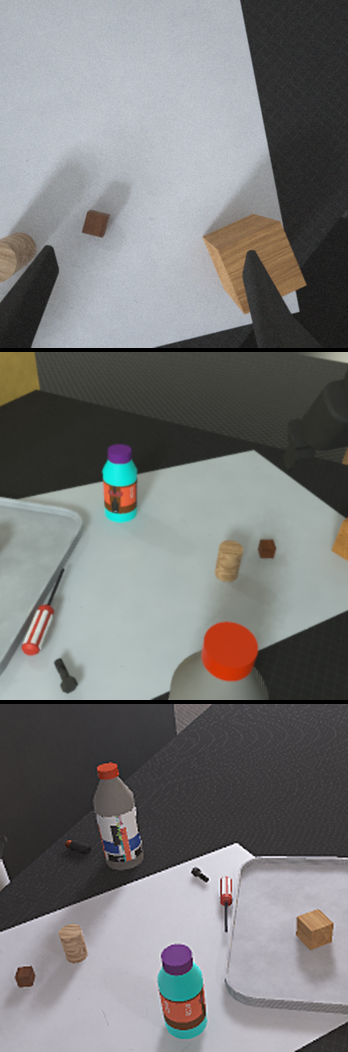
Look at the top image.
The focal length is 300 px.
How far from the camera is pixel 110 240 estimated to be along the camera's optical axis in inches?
10.09

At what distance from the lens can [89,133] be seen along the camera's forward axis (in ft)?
0.840

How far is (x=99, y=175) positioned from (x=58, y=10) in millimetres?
147

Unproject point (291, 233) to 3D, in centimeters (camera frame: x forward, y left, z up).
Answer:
(27.7, -10.7, -5.5)

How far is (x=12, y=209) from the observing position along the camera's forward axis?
247 millimetres

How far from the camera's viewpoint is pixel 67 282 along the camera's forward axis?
0.251m

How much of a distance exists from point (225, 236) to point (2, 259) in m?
0.165

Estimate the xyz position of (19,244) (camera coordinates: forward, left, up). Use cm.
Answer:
(22.1, 11.6, -5.3)

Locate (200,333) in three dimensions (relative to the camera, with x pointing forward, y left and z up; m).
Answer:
(0.265, -0.023, -0.141)

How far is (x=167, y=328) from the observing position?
0.856ft

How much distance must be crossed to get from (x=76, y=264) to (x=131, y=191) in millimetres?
77

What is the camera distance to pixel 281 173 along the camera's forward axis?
278mm

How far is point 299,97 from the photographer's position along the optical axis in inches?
11.07

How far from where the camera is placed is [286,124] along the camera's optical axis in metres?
0.279

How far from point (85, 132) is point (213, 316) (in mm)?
197

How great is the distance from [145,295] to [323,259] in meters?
0.632

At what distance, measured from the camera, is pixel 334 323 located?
23.38 inches

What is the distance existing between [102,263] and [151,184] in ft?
0.261

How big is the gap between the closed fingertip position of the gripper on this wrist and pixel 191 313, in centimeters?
16.5
